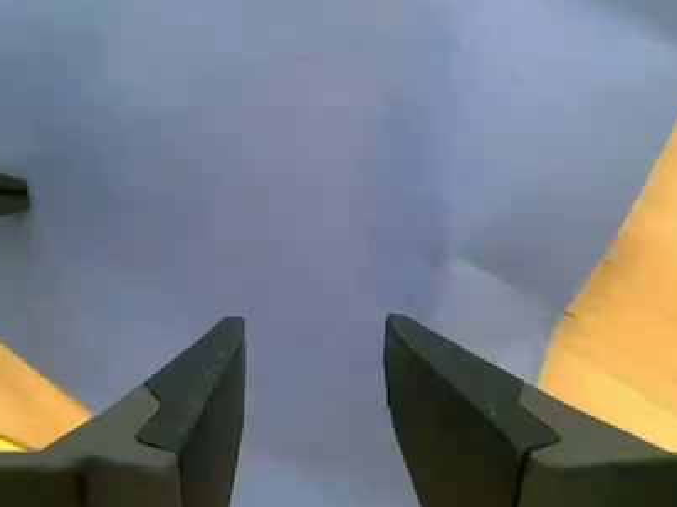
1. The surface at <600, 402> and the surface at <289, 254>: how much farther off is the second one? No need to be exact.
30 mm.
2. The surface at <530, 418> and the surface at <370, 235>: how much farther off is the second one? No need to be exact.
106 mm.
3. The surface at <318, 37> and the surface at <2, 145>: how much farther off is the second one? No need to be exact.
46 mm.
4. What is the Euclidean distance between the surface at <370, 235> and the surface at <530, 418>? No need to be exact.
110 mm.
5. Is the surface at <115, 103> less than 500 mm out from the lens? True or false?
True.
